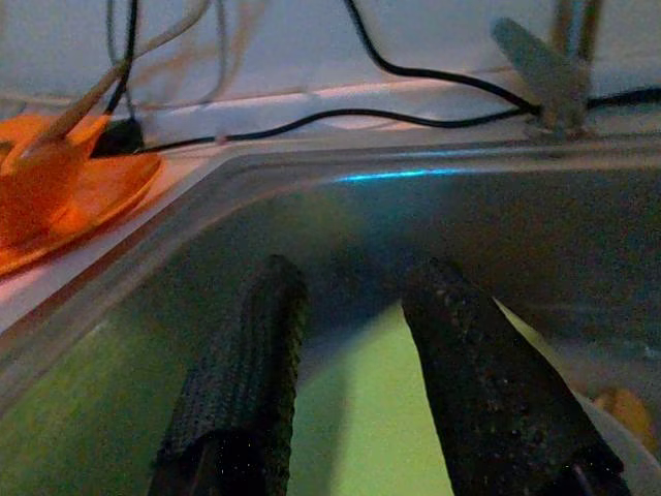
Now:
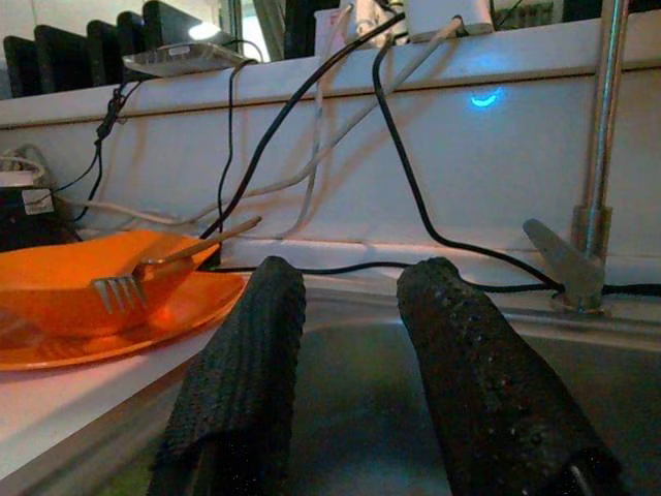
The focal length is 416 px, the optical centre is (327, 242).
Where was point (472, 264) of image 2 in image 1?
[433, 96]
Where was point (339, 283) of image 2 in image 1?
[283, 144]
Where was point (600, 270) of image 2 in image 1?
[585, 78]
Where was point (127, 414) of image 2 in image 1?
[13, 344]
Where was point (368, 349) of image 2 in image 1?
[319, 216]
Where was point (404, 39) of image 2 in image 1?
out of view
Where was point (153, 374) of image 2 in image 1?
[53, 288]
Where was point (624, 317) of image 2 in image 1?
[610, 134]
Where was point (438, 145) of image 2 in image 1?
out of view
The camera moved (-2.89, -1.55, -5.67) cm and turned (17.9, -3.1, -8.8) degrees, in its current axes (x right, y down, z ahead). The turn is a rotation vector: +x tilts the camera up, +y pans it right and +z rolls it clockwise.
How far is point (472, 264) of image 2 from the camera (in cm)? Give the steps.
Match in image 1: (433, 96)
Lens distortion: small
Corrected for the turn = (433, 96) rotated by (-17.9, 3.1, 8.8) degrees = (462, 249)
Shift in y = 249 - 264 = -15 px
Pixels from centre = 249 - 242 = 7 px
Depth = (focal length * move down - pixels from centre * move ahead) / shift = (416 * (-1.55) - 7 * (-5.67)) / (-15) = (-644.8 - (-39.69)) / (-15) = -605.11 / (-15) = 40.3 cm
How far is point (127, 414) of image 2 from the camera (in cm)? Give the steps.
Match in image 1: (13, 344)
Lens distortion: small
Corrected for the turn = (13, 344) rotated by (-17.9, 3.1, 8.8) degrees = (-9, 435)
Shift in x = -9 - 127 = -136 px
Pixels from centre = -9 - 327 = -336 px
Depth = (focal length * move right - pixels from centre * move ahead) / shift = (416 * (-2.89) - (-336) * (-5.67)) / (-136) = (-1202.24 - 1905.12) / (-136) = -3107.36 / (-136) = 22.8 cm
